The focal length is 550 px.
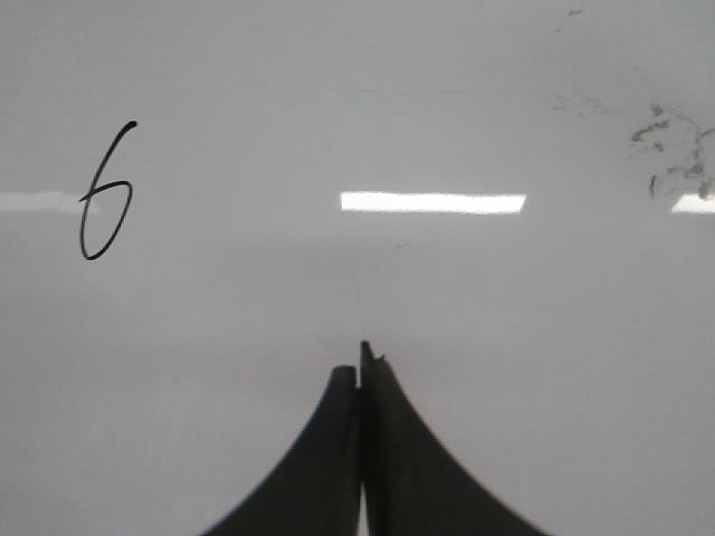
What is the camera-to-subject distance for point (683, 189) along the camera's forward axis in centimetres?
35.1

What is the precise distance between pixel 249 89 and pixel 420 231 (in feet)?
0.47

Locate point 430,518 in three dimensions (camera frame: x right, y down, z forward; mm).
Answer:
(9, 30, 63)

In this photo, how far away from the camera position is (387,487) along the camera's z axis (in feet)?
0.24

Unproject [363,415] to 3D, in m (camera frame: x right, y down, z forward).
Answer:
(0.002, 0.026, 0.091)

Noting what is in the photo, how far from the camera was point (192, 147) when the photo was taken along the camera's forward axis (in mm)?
364

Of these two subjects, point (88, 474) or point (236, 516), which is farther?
point (88, 474)

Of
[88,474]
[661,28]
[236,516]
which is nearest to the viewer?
[236,516]

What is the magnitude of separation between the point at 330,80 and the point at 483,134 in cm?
10.5

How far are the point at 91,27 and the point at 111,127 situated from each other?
0.216 feet

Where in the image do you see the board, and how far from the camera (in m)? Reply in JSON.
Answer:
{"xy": [504, 369], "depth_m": 0.361}

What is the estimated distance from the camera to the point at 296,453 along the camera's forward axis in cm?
8.0

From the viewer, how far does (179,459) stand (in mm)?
374

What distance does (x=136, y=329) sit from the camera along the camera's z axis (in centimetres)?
37.1

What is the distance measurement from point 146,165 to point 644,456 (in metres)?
0.38

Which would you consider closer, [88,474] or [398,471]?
[398,471]

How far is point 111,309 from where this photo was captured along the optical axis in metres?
0.37

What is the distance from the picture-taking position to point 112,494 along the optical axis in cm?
37.7
